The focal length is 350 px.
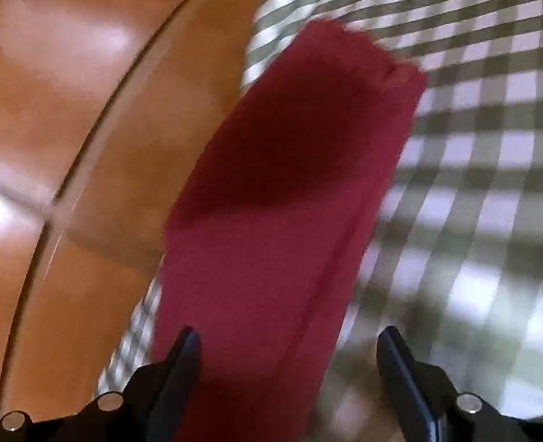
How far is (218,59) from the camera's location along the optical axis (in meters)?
0.374

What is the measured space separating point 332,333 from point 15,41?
39.3cm

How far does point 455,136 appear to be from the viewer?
0.432ft

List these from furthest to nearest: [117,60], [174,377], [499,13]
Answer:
1. [117,60]
2. [499,13]
3. [174,377]

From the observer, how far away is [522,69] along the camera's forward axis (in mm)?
112

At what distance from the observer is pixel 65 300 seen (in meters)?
0.336

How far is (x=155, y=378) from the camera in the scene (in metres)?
0.085

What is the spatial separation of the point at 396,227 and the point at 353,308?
0.038 meters

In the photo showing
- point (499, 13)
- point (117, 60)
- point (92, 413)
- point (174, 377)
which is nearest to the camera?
point (92, 413)

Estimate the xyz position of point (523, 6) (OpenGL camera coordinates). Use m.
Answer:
(0.126, 0.114, -0.120)

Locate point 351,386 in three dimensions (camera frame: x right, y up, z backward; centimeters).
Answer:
(3.1, -6.3, -12.3)

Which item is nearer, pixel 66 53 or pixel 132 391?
pixel 132 391

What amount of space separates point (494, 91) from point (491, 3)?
0.071 meters

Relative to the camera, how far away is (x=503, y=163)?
0.355ft

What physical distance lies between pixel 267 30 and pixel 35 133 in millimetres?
252

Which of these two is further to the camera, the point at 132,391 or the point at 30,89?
the point at 30,89

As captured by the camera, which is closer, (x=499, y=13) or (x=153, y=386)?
(x=153, y=386)

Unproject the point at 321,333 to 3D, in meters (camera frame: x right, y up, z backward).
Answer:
(0.021, -0.048, -0.144)

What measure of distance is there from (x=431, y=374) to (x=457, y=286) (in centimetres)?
3.8

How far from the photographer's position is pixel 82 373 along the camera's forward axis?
1.156 feet

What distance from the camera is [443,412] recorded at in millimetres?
67

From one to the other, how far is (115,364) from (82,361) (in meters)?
0.101

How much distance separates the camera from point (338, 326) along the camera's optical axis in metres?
0.141
